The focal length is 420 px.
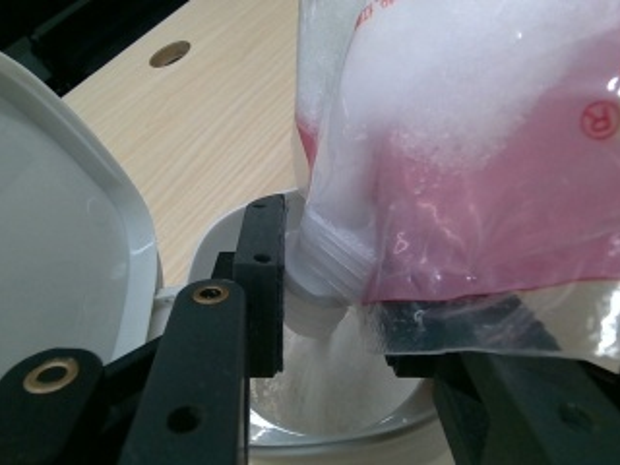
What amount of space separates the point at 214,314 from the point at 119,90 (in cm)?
44.4

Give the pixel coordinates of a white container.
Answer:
[372, 431]

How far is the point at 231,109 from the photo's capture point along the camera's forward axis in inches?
14.09

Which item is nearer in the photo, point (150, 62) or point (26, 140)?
point (26, 140)

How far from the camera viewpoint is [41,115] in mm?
100

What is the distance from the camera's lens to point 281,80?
365mm

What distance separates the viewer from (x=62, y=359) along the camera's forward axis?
0.200ft

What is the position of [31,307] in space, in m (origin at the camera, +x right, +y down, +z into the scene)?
(-0.062, 0.017, 0.092)

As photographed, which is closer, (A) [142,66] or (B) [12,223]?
(B) [12,223]

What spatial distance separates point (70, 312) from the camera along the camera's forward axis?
101mm

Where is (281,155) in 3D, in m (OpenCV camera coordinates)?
(-0.021, -0.055, 0.305)

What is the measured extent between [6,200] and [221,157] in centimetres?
23.5

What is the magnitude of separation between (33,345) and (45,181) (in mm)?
40

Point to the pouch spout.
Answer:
(320, 281)

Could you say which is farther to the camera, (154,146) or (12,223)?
(154,146)

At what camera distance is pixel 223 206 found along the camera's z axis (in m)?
0.29

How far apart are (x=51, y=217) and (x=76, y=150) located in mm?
20

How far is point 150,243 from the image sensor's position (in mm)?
126

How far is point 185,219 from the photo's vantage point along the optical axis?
291mm
